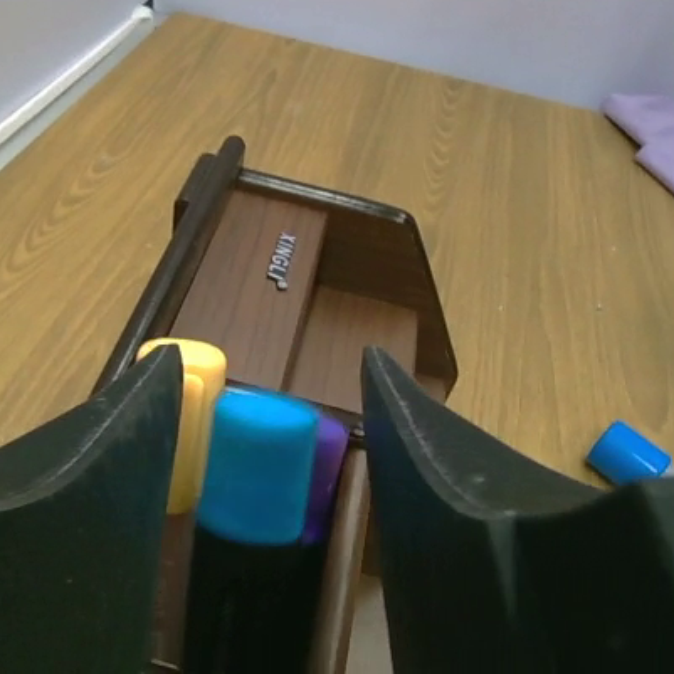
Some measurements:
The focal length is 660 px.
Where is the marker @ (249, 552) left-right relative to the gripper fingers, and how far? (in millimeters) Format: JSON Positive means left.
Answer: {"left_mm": 6}
